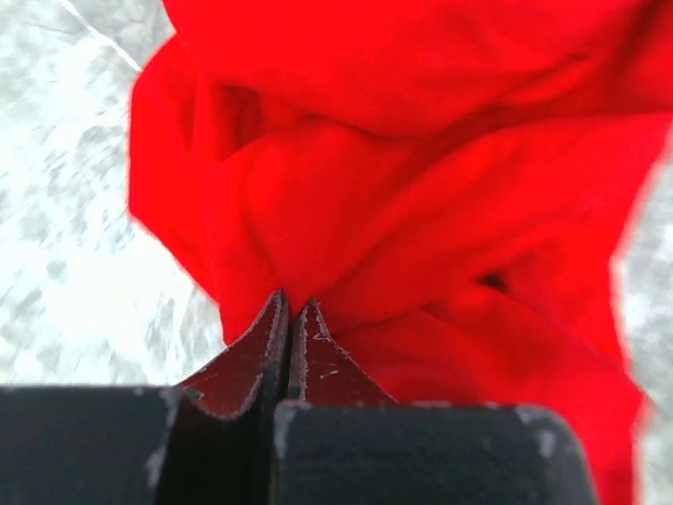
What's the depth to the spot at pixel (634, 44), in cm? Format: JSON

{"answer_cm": 16.2}

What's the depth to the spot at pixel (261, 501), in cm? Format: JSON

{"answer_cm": 6.4}

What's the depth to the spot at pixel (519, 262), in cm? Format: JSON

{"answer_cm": 19.2}

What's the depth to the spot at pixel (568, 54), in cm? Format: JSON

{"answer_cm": 15.3}

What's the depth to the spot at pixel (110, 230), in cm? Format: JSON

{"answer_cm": 20.3}

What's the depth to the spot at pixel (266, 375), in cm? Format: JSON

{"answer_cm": 8.6}

